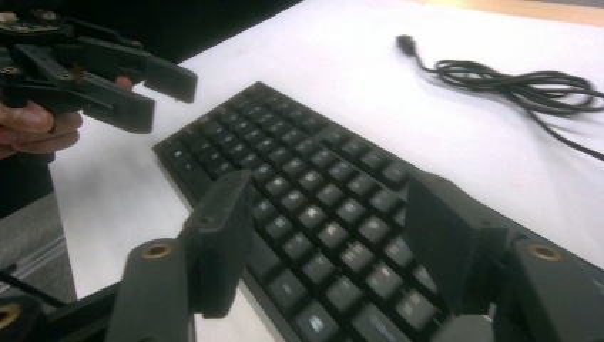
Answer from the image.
point (436,127) to point (601,210) depth separation (mm):
76
point (408,70) behind point (486,328) (depth) (mm):
193
how much farther point (401,123) is than point (503,272) (mm):
199
distance from camera to point (319,241) (mm):
180
